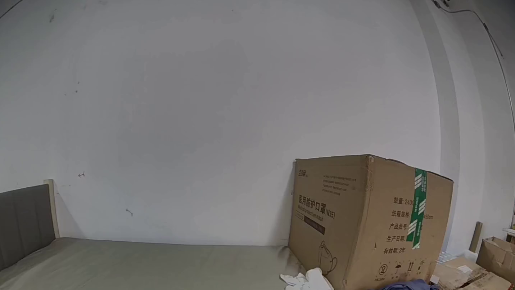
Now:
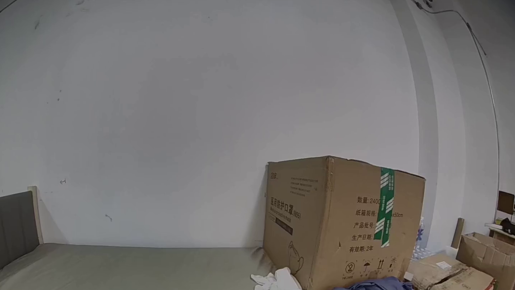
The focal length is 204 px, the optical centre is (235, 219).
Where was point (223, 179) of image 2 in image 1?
[250, 175]
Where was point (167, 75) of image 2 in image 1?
[192, 67]
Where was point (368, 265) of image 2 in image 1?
[399, 267]
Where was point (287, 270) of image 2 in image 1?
[318, 270]
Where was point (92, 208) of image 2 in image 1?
[112, 202]
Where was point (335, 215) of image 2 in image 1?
[373, 215]
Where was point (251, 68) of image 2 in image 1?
[278, 62]
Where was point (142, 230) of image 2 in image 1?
[164, 226]
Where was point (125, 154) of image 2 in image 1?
[148, 147]
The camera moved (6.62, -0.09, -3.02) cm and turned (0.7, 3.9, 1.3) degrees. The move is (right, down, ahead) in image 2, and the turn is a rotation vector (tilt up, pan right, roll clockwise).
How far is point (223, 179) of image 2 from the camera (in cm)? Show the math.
Same point in image 1: (250, 175)
Lens distortion: small
With the camera's turn undone = (250, 175) rotated by (-0.7, -3.9, -1.3) degrees = (235, 178)
Shift in x = 235 - 223 = 12 px
Pixels from centre = 235 - 235 = 0 px
Depth = (focal length * move right - pixels from centre * move ahead) / shift = (204 * 6.62 - 0 * (-3.02)) / 12 = (1350.48 - 0) / 12 = 1350.48 / 12 = 112.5 cm
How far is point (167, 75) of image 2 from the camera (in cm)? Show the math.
Same point in image 1: (192, 67)
Lens distortion: too large to triangulate
Estimated depth ≈ 92.5 cm
